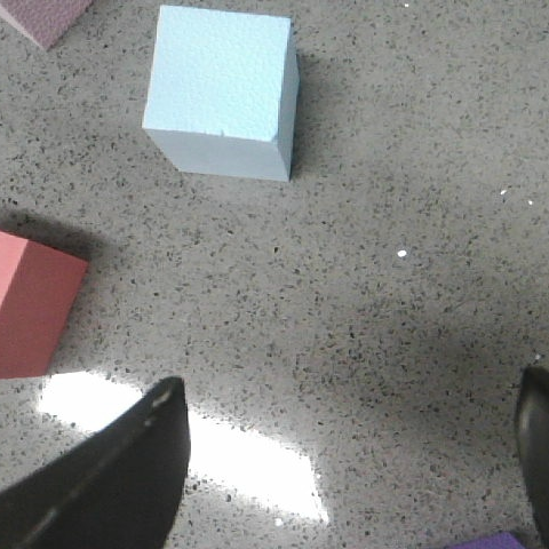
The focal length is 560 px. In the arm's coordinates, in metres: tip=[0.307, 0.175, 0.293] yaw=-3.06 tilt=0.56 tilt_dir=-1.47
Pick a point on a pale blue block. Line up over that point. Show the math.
Pale blue block: at (224, 79)
Going straight down, the gripper lands at: (368, 393)
Offset right in the picture ≈ -0.059 m
Offset up in the picture ≈ 0.137 m
Picture right, in the arm's axes = (cos(yaw), sin(yaw)) = (cos(-3.06), sin(-3.06)) = (-0.997, -0.082)
Picture up, in the arm's axes = (-sin(yaw), cos(yaw)) = (0.082, -0.997)
Move = offset right × picture right + offset up × picture up = -0.059 × (-0.997, -0.082) + 0.137 × (0.082, -0.997) = (0.070, -0.132) m
New position = tip + move = (0.307, 0.175) + (0.070, -0.132) = (0.377, 0.043) m
Distance to move = √(0.070² + (-0.132)²) = 0.149 m
Lined up already (within 0.02 m)? 0.149 ≥ 0.02, so no
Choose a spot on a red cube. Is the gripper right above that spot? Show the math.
Red cube: at (33, 277)
Going straight down, the gripper lands at: (368, 393)
Offset right in the picture ≈ -0.147 m
Offset up in the picture ≈ 0.055 m
Picture right, in the arm's axes = (cos(yaw), sin(yaw)) = (cos(-3.06), sin(-3.06)) = (-0.997, -0.082)
Picture up, in the arm's axes = (-sin(yaw), cos(yaw)) = (0.082, -0.997)
Move = offset right × picture right + offset up × picture up = -0.147 × (-0.997, -0.082) + 0.055 × (0.082, -0.997) = (0.151, -0.043) m
New position = tip + move = (0.307, 0.175) + (0.151, -0.043) = (0.458, 0.132) m
Distance to move = √(0.151² + (-0.043)²) = 0.157 m
Lined up (within 0.02 m)? 0.157 ≥ 0.02, so no
